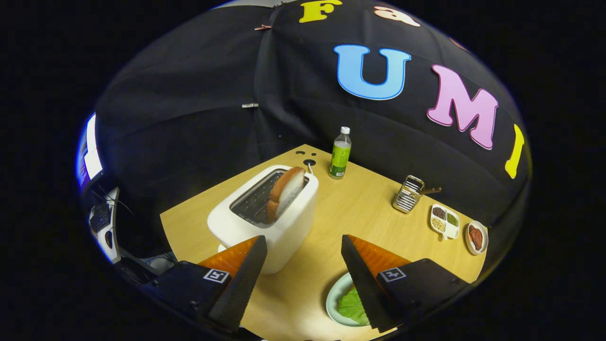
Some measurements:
I want to know how far the green-labelled bottle near x=340, y=153 is from the white toaster near x=261, y=215. In mm, please. Roughly is fine. Answer in a sentence.
From the green-labelled bottle near x=340, y=153 to the white toaster near x=261, y=215 it is 392 mm.

If I'm looking through this camera, how far away is the point at x=307, y=194 (mm)? Roughly is fine. Answer in a sentence.
The distance between the lens and the point at x=307, y=194 is 264 mm.

Looking at this photo, what's the depth of the wooden table near x=364, y=213 (mm)? Roughly is fine. Answer in a sentence.
The distance from the camera to the wooden table near x=364, y=213 is 437 mm.

